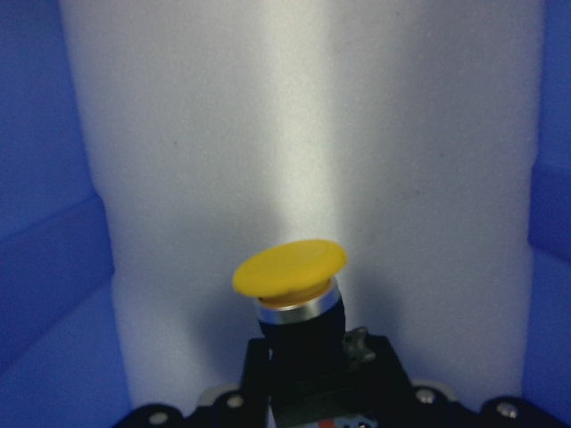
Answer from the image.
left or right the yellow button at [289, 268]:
left
